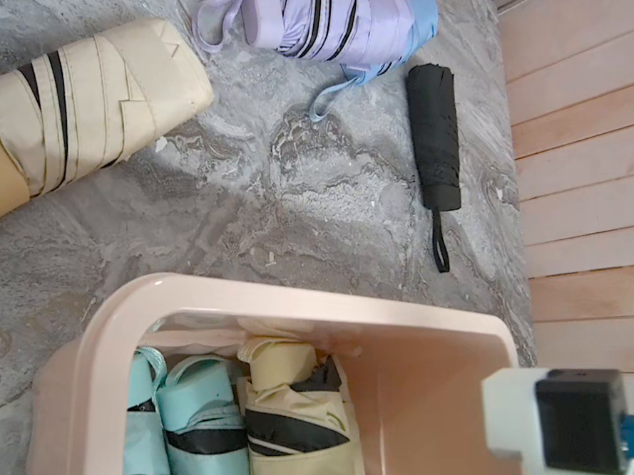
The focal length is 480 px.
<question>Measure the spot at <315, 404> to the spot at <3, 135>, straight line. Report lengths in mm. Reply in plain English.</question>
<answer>Measured point to point, the spot at <315, 404> and the spot at <3, 135> are 219 mm apart.</answer>
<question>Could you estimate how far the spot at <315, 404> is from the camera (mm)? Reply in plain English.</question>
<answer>The distance between the lens and the spot at <315, 404> is 290 mm.</answer>
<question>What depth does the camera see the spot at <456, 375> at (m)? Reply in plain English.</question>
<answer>In this image, the depth of the spot at <456, 375> is roughly 0.342 m.</answer>
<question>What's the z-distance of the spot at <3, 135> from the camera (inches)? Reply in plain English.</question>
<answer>Along the camera's viewing axis, the spot at <3, 135> is 8.7 in out.</answer>
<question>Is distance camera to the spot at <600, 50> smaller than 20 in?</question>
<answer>no</answer>
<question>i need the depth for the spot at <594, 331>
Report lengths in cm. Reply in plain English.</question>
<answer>The camera is separated from the spot at <594, 331> by 73.0 cm.</answer>
